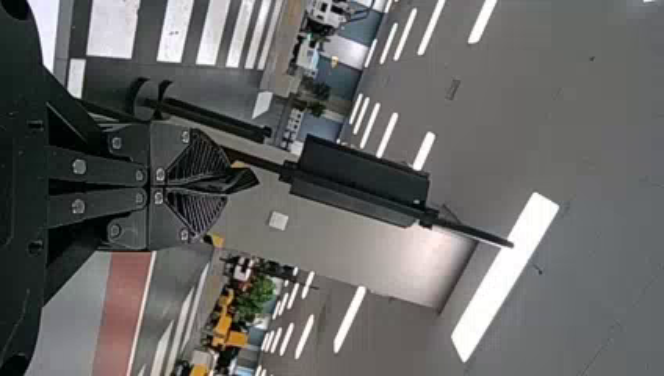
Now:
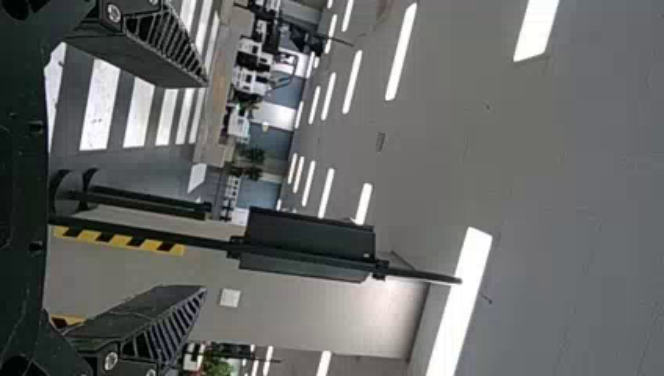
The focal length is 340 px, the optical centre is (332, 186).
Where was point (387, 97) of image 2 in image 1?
[470, 40]
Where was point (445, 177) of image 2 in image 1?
[519, 135]
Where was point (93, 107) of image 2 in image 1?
[171, 18]
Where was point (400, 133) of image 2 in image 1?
[477, 82]
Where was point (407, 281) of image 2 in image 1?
[455, 234]
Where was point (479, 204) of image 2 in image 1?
[553, 169]
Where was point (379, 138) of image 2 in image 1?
[453, 85]
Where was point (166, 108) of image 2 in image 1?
[239, 29]
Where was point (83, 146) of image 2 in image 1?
[160, 57]
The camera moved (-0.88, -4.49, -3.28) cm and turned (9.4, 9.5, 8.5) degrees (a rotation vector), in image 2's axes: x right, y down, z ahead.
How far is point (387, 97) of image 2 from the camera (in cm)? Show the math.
Same point in image 1: (470, 40)
Lens distortion: small
Corrected for the turn = (470, 40) rotated by (-9.4, -9.5, -8.5) degrees = (386, 94)
Parallax in y = 94 − 97 = -3 px, too small to triangulate
Depth ≈ 440.7 cm
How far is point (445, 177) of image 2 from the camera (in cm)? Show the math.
Same point in image 1: (519, 135)
Lens distortion: small
Corrected for the turn = (519, 135) rotated by (-9.4, -9.5, -8.5) degrees = (444, 172)
Parallax in y = 172 − 177 = -5 px, too small to triangulate
Depth ≈ 278.0 cm
